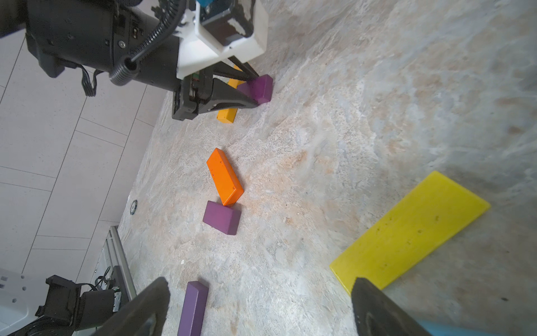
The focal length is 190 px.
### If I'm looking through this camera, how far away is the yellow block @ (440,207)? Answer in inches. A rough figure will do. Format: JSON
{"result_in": 4}

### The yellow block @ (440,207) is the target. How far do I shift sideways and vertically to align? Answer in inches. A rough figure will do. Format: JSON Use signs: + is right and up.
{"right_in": 4, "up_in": 1}

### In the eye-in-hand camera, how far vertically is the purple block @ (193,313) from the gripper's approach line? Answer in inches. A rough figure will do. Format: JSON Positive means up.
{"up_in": -6}

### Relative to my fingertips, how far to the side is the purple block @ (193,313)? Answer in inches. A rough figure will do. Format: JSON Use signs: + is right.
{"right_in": -3}

